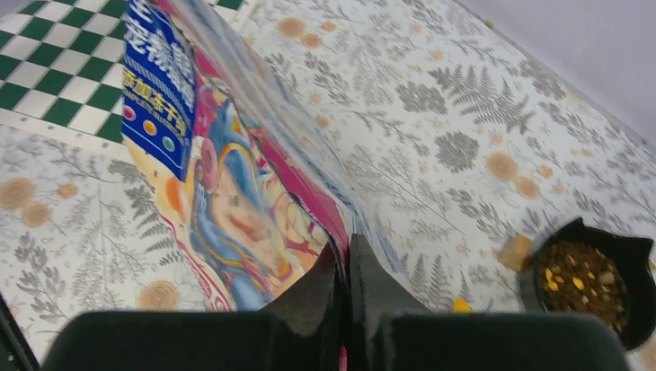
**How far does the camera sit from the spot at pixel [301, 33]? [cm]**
The depth is 57.7cm.

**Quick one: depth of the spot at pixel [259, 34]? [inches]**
22.6in or so.

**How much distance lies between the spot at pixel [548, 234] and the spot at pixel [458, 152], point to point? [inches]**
~5.7in

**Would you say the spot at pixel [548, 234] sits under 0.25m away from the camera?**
no

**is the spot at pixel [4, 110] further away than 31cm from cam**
yes

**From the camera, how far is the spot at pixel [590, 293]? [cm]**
Its depth is about 38.0cm.

